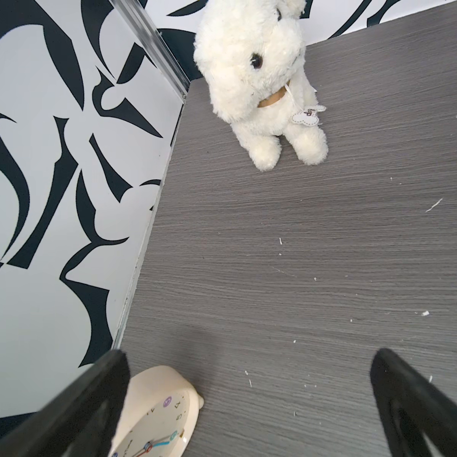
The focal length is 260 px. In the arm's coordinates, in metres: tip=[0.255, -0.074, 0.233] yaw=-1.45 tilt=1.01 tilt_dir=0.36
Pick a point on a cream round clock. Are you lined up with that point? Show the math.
Cream round clock: at (162, 403)
Where the gripper would land if lowered vertically: (318, 365)
Offset right in the picture ≈ -0.148 m
Offset up in the picture ≈ -0.030 m
Picture right, in the arm's axes = (cos(yaw), sin(yaw)) = (cos(-1.45), sin(-1.45)) = (0.121, -0.993)
Picture up, in the arm's axes = (-sin(yaw), cos(yaw)) = (0.993, 0.121)
Move = offset right × picture right + offset up × picture up = -0.148 × (0.121, -0.993) + (-0.030) × (0.993, 0.121) = (-0.048, 0.143) m
Goal = tip + move = (0.255, -0.074) + (-0.048, 0.143) = (0.207, 0.069) m
Distance to move = √((-0.048)² + 0.143²) = 0.151 m
Lined up (within 0.02 m)? 0.151 ≥ 0.02, so no
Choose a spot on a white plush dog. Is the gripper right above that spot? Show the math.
White plush dog: at (249, 42)
Where the gripper would land if lowered vertically: (318, 365)
Offset right in the picture ≈ -0.007 m
Offset up in the picture ≈ 0.258 m
Picture right, in the arm's axes = (cos(yaw), sin(yaw)) = (cos(-1.45), sin(-1.45)) = (0.121, -0.993)
Picture up, in the arm's axes = (-sin(yaw), cos(yaw)) = (0.993, 0.121)
Move = offset right × picture right + offset up × picture up = -0.007 × (0.121, -0.993) + 0.258 × (0.993, 0.121) = (0.255, 0.038) m
Goal = tip + move = (0.255, -0.074) + (0.255, 0.038) = (0.510, -0.036) m
Distance to move = √(0.255² + 0.038²) = 0.258 m
Lined up (within 0.02 m)? 0.258 ≥ 0.02, so no
